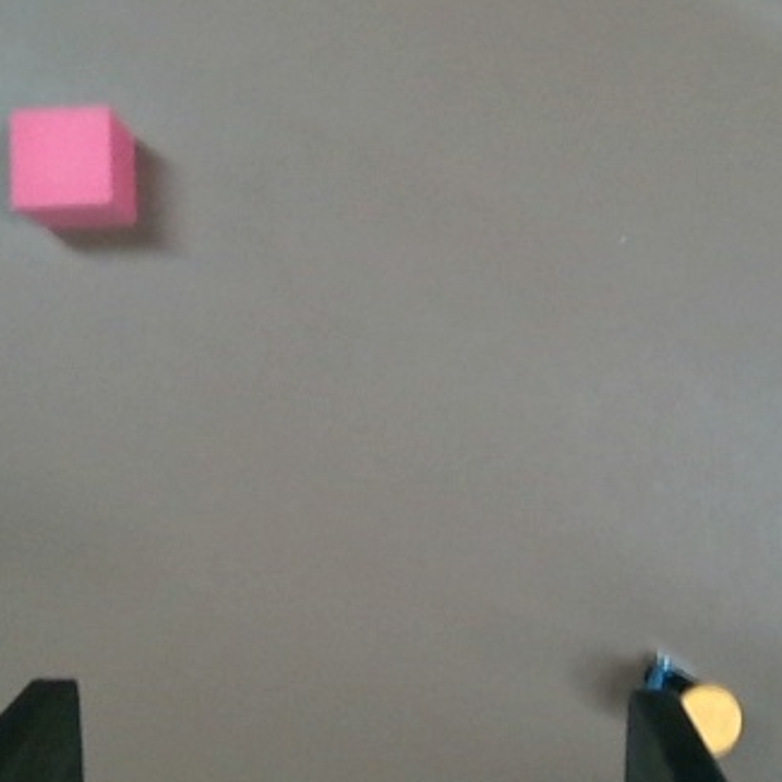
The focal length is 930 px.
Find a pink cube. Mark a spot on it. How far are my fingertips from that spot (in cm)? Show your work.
Where the fingertips would meet: pixel (354, 738), depth ≈ 16.4 cm
Pink cube: pixel (73, 154), depth ≈ 54.9 cm
Forward = object depth - fingertip depth = 54.9 - 16.4 = 38.5 cm
Right of the fingertips ≈ -19.1 cm
Down from the fingertips ≈ -20.0 cm
Straight-line distance = √(forward² + right² + down²) = √(38.5² + (-19.1)² + (-20.0)²) = 47.4 cm
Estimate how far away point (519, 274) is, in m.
0.615
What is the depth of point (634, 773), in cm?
14.4
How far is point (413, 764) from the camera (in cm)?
59.9
